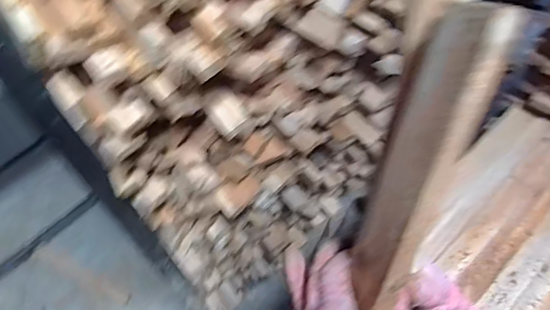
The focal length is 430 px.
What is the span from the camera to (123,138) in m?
0.614

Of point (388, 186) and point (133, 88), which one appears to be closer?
point (388, 186)

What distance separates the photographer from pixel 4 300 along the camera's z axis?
162.0cm

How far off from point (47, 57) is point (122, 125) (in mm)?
122

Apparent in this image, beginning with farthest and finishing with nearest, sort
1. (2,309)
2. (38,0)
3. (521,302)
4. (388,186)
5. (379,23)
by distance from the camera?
(2,309) → (379,23) → (521,302) → (38,0) → (388,186)

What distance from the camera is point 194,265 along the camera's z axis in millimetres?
981

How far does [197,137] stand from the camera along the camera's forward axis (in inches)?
31.78

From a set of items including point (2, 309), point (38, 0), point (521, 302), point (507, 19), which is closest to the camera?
point (507, 19)

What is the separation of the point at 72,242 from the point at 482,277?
54.47 inches

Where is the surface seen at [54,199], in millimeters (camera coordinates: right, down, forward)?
(-907, 185, 1838)

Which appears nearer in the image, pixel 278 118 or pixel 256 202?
pixel 278 118

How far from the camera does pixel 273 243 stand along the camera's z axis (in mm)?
1168

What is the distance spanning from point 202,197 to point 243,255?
32.7 centimetres

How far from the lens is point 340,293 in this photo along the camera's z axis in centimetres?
34.8

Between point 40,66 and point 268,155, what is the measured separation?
18.18 inches

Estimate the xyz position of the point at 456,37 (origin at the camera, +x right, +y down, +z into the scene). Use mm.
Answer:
(119, -76, 278)

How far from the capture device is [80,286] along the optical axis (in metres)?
1.560

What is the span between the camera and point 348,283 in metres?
0.356

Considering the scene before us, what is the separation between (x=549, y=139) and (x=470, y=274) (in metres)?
0.337

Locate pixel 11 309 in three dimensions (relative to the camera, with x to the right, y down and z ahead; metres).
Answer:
(-0.950, 0.560, 1.603)

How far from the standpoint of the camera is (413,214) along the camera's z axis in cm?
30.1

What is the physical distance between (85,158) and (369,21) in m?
0.543

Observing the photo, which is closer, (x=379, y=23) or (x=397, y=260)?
(x=397, y=260)
